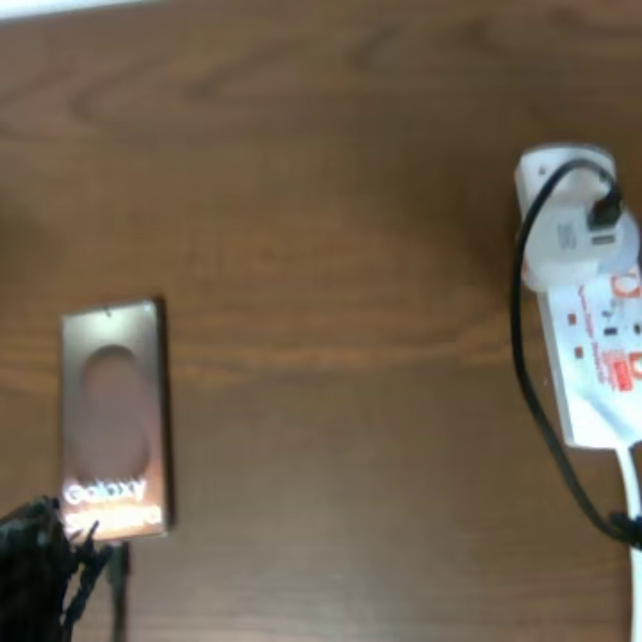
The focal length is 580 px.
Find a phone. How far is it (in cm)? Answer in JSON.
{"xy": [115, 373], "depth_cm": 40.5}
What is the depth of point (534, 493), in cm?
36.5
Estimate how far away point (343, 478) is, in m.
0.38
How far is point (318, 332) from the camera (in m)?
0.41
